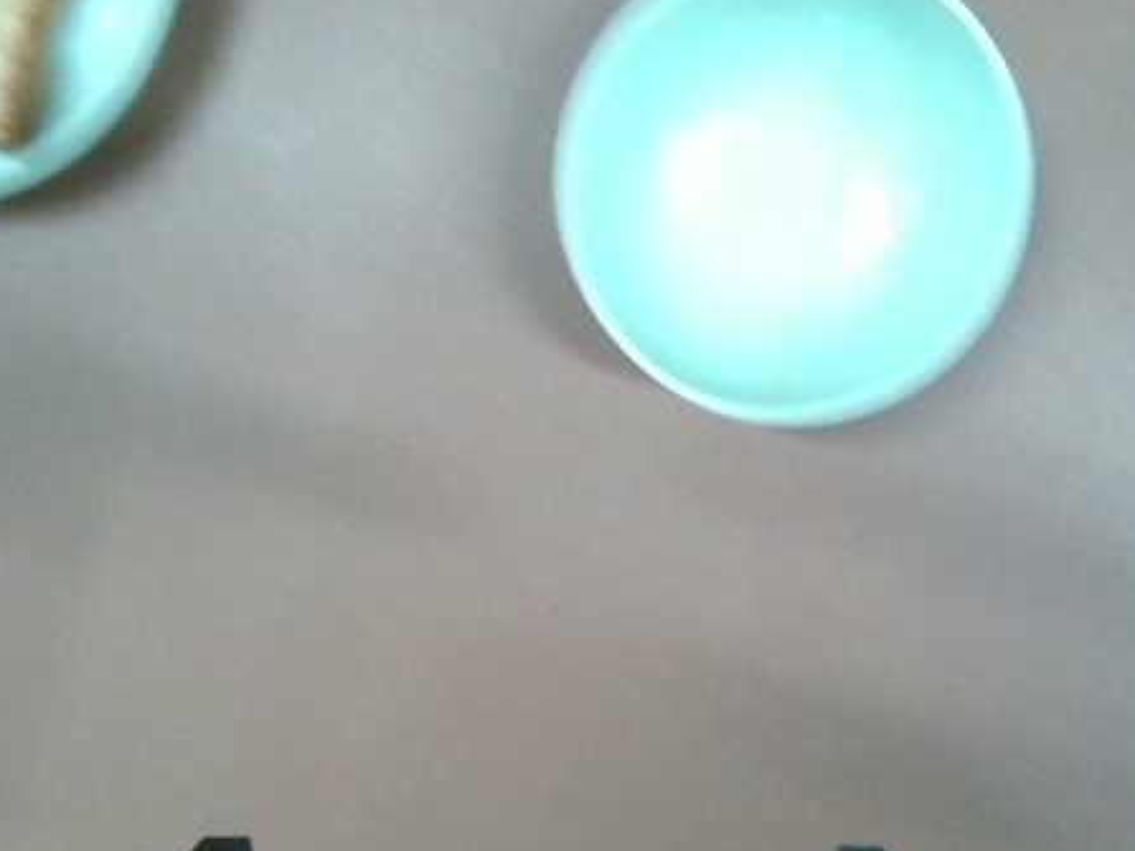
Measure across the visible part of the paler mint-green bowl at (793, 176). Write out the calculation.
Physical size: about 13.6 cm
Opposite edges: (622, 351), (965, 8)
Size in the image = sqrt((965 - 622)^2 + (351 - 8)^2) = 485 px
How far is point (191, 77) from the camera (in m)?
0.341
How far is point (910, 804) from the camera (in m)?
0.387
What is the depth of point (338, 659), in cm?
38.6
